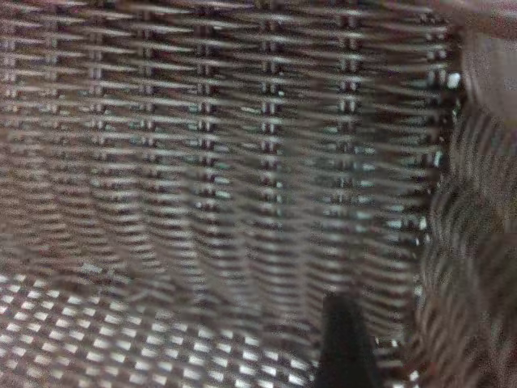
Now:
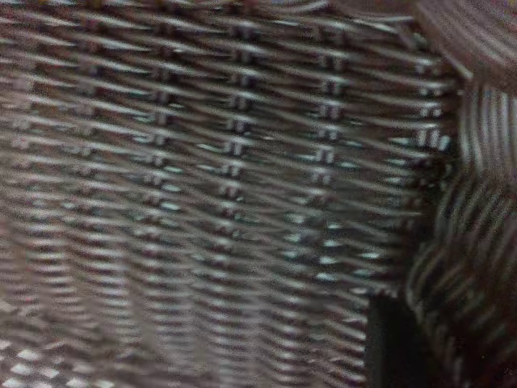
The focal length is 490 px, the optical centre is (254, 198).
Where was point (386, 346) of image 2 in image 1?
on the gripper
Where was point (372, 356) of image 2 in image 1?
on the gripper
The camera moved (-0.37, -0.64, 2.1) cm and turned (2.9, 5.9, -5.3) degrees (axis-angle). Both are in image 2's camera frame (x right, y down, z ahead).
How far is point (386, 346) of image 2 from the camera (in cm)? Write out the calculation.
Same point in image 1: it moves with the camera, so can't triangulate
Depth by eye ≈ 10.4 cm
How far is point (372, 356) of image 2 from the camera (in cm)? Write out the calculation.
Same point in image 1: it moves with the camera, so can't triangulate
Depth by eye ≈ 12.3 cm
